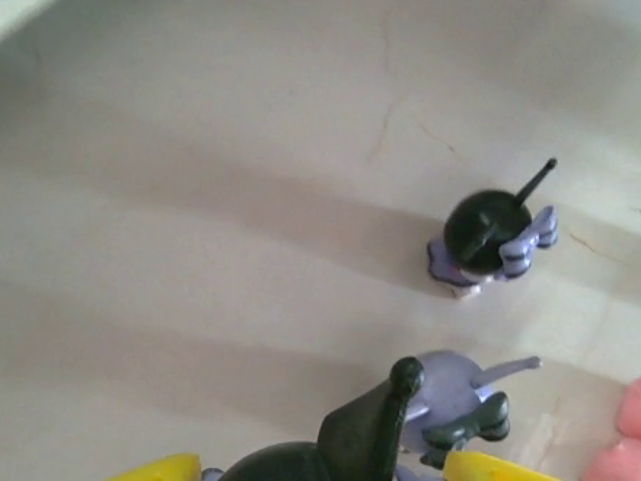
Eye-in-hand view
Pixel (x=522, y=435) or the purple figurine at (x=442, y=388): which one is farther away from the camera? Pixel (x=522, y=435).
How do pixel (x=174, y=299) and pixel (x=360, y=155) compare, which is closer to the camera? Pixel (x=174, y=299).
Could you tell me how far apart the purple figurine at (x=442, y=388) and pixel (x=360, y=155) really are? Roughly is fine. Around 122 mm.
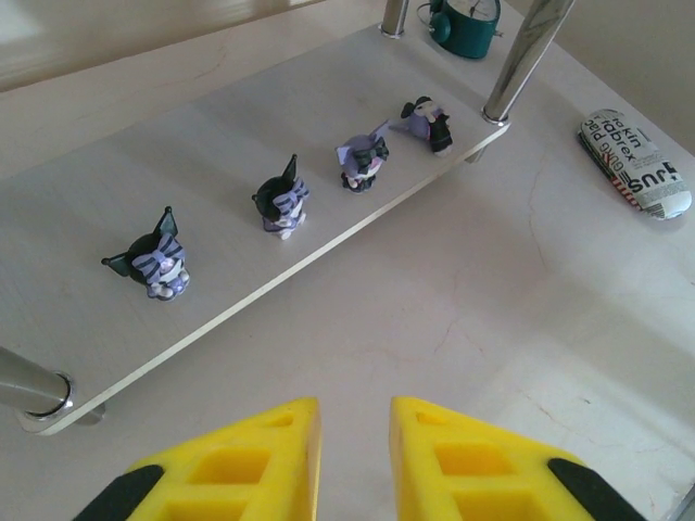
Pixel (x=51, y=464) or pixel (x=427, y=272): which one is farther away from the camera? Pixel (x=427, y=272).
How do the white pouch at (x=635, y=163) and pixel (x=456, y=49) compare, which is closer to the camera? The white pouch at (x=635, y=163).
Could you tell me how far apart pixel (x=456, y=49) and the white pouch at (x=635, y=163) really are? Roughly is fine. Around 275 mm.
